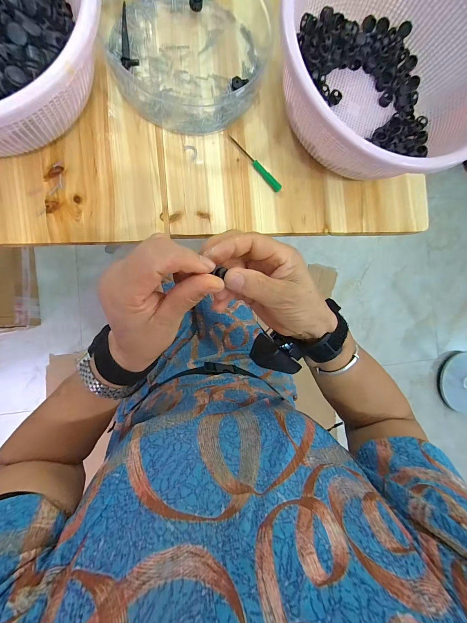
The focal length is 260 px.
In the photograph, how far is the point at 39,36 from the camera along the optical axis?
0.265 meters

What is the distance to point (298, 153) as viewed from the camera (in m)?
0.361

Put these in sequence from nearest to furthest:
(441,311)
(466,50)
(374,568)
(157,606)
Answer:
1. (157,606)
2. (374,568)
3. (466,50)
4. (441,311)

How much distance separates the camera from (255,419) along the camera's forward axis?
0.266 metres

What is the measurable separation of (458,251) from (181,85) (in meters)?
1.613

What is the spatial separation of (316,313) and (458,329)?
1.634 meters

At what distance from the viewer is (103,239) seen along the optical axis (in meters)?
0.319

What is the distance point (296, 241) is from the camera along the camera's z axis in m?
1.215

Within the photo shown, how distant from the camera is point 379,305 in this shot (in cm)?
129.7

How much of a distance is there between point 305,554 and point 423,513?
10.8cm

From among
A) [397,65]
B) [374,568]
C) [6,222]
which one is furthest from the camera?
[397,65]

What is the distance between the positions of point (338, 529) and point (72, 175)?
43.3cm

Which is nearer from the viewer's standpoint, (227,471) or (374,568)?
(374,568)

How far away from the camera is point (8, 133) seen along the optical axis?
0.816 ft

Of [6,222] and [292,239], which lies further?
[292,239]

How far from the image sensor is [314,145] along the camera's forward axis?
0.323 meters

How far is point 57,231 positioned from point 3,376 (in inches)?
39.43

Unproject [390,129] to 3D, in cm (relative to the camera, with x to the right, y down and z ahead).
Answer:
(22.0, -25.7, 36.7)

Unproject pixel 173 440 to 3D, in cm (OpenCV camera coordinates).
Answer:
(-5.3, 11.3, 22.9)

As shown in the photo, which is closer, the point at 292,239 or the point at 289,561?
the point at 289,561

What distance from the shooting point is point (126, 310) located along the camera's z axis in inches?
7.29

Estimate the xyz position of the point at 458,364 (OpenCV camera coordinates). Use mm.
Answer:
(1097, 258, 1269)

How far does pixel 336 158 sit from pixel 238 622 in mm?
409
